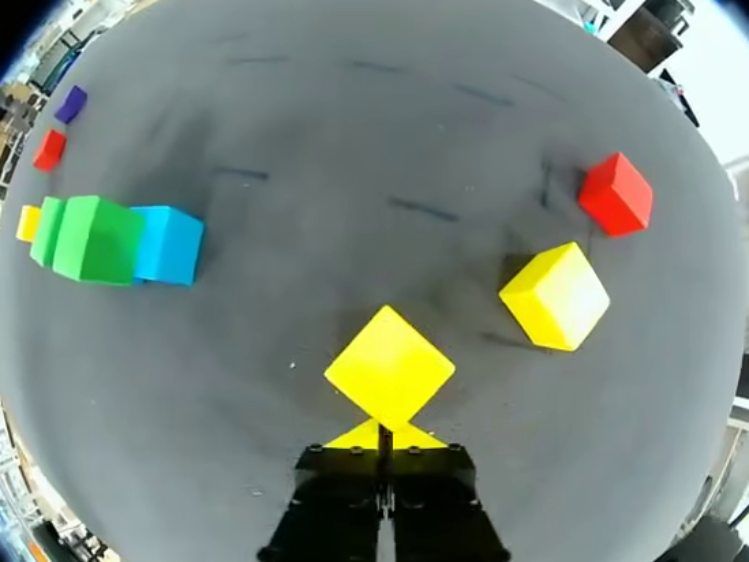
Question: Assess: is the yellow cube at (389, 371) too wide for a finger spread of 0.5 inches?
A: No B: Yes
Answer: B

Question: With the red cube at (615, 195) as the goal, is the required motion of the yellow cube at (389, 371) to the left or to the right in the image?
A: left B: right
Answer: B

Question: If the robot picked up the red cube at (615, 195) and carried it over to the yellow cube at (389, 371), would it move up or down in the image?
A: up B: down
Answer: B

